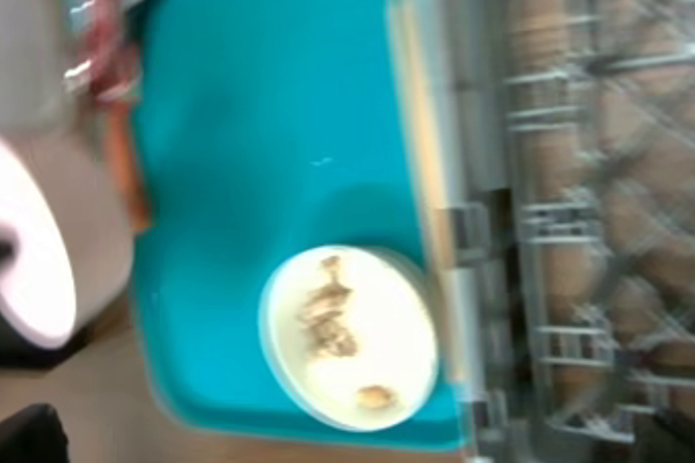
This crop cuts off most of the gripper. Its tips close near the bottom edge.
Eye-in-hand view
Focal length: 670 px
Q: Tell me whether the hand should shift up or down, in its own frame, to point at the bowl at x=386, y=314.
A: Move down.
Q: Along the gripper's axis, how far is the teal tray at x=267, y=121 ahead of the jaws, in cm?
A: 38.5 cm more.
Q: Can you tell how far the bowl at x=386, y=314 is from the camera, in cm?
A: That's 43.8 cm.
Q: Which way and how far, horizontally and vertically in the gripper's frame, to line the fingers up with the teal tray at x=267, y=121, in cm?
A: It's 6.2 cm left and 7.6 cm down.
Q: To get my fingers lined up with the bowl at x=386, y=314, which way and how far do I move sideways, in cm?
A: Something like 2.1 cm right.
